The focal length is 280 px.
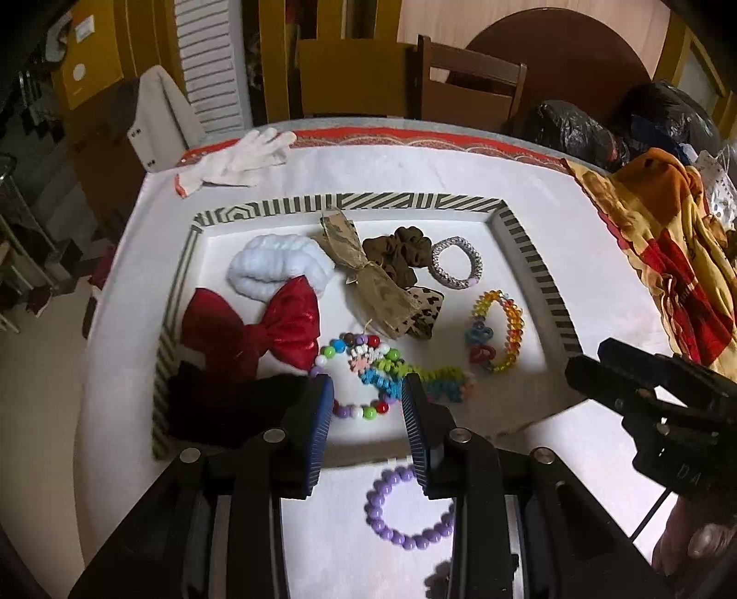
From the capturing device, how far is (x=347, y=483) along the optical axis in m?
0.164

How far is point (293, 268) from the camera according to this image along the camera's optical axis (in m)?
0.200

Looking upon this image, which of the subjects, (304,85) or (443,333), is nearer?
(443,333)

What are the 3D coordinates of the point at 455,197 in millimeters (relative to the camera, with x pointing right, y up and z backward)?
(89, 116, -267)

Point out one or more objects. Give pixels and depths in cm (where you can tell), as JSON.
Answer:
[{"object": "purple bead bracelet", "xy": [408, 509]}, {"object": "orange faceted bracelet", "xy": [500, 330]}, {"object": "brown fabric scrunchie", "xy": [396, 254], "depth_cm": 24.0}, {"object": "white tablecloth", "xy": [553, 184], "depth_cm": 39.2}, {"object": "white fluffy scrunchie", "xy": [272, 267], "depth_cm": 20.0}, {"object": "clear coiled band", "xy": [456, 270]}]

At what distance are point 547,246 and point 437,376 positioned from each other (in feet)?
0.787

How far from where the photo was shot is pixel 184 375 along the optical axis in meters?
0.160

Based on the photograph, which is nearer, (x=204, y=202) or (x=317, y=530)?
(x=317, y=530)

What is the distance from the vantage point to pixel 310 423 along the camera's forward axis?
0.282 ft

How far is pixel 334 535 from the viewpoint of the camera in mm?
144

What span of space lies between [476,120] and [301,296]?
901mm

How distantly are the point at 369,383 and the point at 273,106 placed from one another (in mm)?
969

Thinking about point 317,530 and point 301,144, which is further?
point 301,144

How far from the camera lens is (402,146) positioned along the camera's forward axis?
38.3cm

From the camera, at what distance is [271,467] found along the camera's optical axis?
6.5cm

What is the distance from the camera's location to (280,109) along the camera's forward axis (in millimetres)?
750

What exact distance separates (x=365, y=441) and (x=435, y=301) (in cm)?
12.6

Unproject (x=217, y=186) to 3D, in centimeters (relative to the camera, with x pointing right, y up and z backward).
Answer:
(-20.0, 16.1, -30.8)
